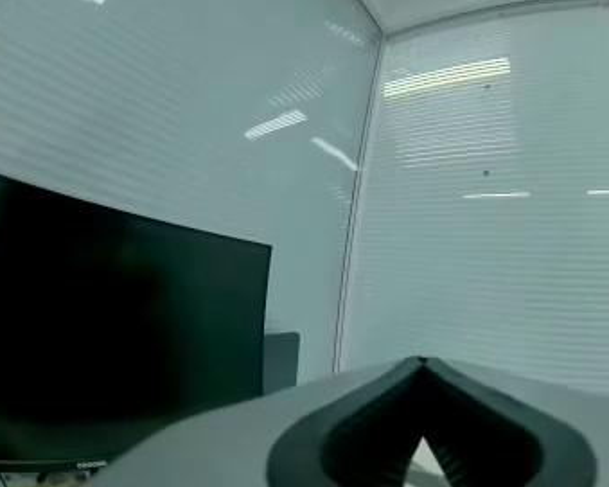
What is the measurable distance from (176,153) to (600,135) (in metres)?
1.126

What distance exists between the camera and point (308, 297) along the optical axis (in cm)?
87.8

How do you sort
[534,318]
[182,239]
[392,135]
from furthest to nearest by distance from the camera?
[392,135], [534,318], [182,239]

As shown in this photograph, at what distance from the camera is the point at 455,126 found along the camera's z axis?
2.567ft

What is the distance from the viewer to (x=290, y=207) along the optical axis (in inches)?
32.19

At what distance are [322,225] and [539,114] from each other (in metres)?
0.815

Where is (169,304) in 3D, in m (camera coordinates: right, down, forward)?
(-0.211, 0.093, 0.434)

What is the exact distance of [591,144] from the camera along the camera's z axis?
450 millimetres

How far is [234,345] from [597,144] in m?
1.051

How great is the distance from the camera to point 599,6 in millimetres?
395

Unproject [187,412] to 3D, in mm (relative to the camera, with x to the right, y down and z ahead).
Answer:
(-209, 272, 434)

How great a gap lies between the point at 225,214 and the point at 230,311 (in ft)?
0.878

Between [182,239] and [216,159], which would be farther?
[216,159]

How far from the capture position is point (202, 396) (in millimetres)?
454

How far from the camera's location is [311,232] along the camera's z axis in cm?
88.3

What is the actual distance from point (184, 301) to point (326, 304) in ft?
1.843

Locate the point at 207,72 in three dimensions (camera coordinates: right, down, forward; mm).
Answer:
(-256, -392, 612)

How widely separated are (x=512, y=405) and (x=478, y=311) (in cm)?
75.1

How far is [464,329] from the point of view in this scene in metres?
0.670

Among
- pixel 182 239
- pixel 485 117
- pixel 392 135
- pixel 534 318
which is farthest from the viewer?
pixel 392 135

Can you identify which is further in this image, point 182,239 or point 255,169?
point 255,169

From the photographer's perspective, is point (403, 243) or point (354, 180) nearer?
point (403, 243)

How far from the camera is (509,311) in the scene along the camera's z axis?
0.584 meters
